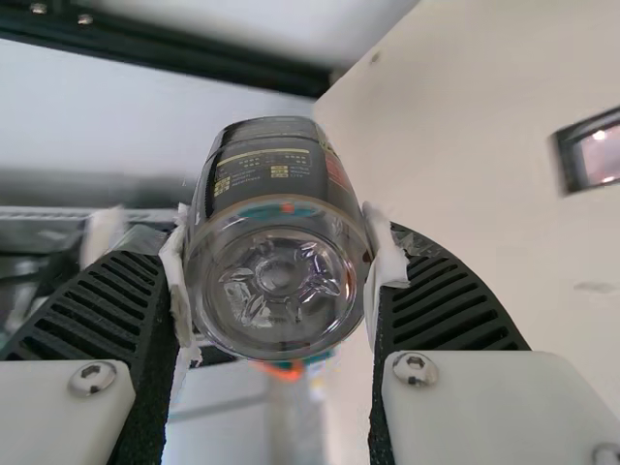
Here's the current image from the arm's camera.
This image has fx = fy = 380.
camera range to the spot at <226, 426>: 2363 mm
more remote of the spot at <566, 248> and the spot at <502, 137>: the spot at <502, 137>
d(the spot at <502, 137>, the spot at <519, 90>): 39 mm
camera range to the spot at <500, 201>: 334 mm
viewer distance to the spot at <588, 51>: 271 mm
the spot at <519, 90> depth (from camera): 316 mm
